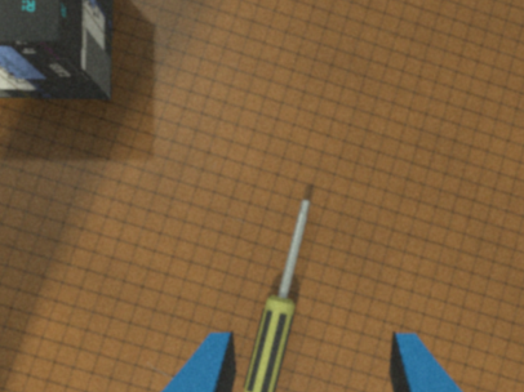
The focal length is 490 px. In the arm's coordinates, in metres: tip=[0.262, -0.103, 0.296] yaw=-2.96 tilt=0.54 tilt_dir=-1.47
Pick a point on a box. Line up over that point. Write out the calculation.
Box: pixel (16, 19)
Going straight down, the gripper lands at: (298, 317)
Offset right in the picture ≈ -0.154 m
Offset up in the picture ≈ 0.163 m
Picture right, in the arm's axes = (cos(yaw), sin(yaw)) = (cos(-2.96), sin(-2.96)) = (-0.984, -0.181)
Picture up, in the arm's axes = (-sin(yaw), cos(yaw)) = (0.181, -0.984)
Move = offset right × picture right + offset up × picture up = -0.154 × (-0.984, -0.181) + 0.163 × (0.181, -0.984) = (0.181, -0.133) m
Goal = tip + move = (0.262, -0.103) + (0.181, -0.133) = (0.443, -0.236) m
Length of the move = √(0.181² + (-0.133)²) = 0.225 m
Lined up already (within 0.02 m)? 0.225 ≥ 0.02, so no
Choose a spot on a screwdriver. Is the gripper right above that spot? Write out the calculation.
Screwdriver: pixel (275, 325)
Going straight down, the gripper lands at: (298, 317)
Offset right in the picture ≈ -0.015 m
Offset up in the picture ≈ -0.004 m
Picture right, in the arm's axes = (cos(yaw), sin(yaw)) = (cos(-2.96), sin(-2.96)) = (-0.984, -0.181)
Picture up, in the arm's axes = (-sin(yaw), cos(yaw)) = (0.181, -0.984)
Move = offset right × picture right + offset up × picture up = -0.015 × (-0.984, -0.181) + (-0.004) × (0.181, -0.984) = (0.014, 0.007) m
Goal = tip + move = (0.262, -0.103) + (0.014, 0.007) = (0.276, -0.096) m
Length of the move = √(0.014² + 0.007²) = 0.016 m
Lined up (within 0.02 m)? 0.016 < 0.02, so yes
